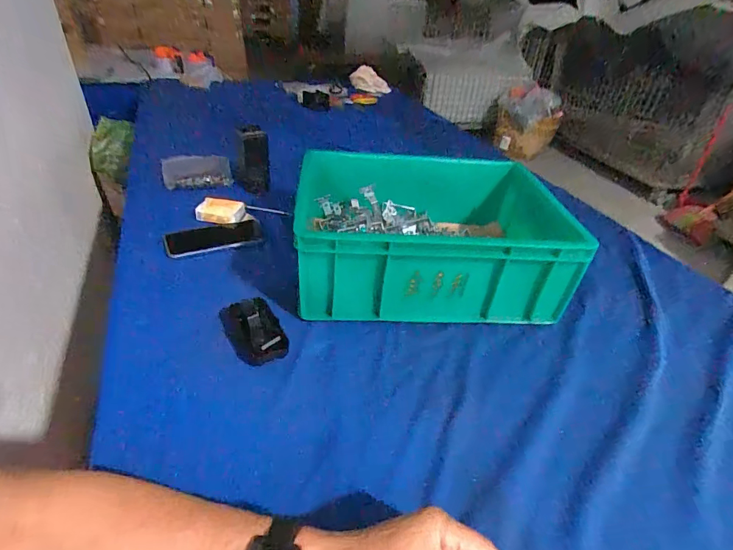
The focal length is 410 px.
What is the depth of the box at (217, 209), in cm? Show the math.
Opposite edges: (195, 208), (247, 214)
Actual size ≈ 10.3 cm
Size in the image = √((247 - 195)² + (214 - 208)²) = 52 px
Distance from the camera = focal length × actual size / size in the image = 410 × 10.3 / 52 = 81.2 cm
